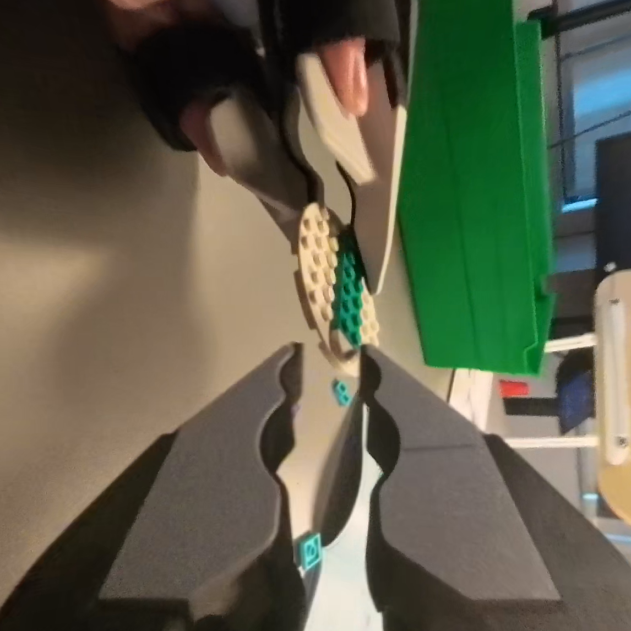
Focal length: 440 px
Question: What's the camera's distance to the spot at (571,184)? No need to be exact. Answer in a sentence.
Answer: The z-distance from the camera to the spot at (571,184) is 104 inches.

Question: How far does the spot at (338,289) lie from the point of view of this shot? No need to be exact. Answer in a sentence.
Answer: Looking through the camera, the spot at (338,289) is about 6 inches away.

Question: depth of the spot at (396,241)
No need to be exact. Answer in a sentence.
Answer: The spot at (396,241) lies at roughly 15 inches from the camera.

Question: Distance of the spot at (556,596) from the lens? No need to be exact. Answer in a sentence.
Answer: Relative to the camera, the spot at (556,596) sits at a depth of 2 inches.

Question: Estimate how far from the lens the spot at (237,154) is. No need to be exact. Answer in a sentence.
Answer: The photo places the spot at (237,154) at a depth of 6 inches.

